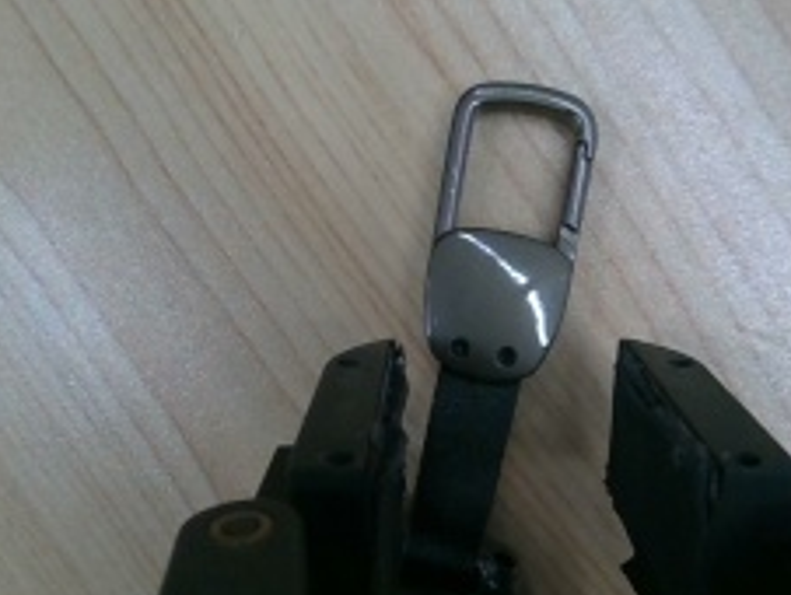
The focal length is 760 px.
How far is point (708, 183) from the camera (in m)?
0.11
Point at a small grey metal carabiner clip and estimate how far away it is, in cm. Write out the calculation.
Pixel: (498, 274)
Opposite edges: (480, 375), (532, 86)
Apparent size = sqrt((532 - 480)**2 + (375 - 86)**2) = 294 px
True size ~ 4.2 cm
Distance from the camera = focal length * true size / apparent size = 760 * 4.2 / 294 = 10.9 cm
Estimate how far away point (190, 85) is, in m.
0.12
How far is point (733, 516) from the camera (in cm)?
6.9
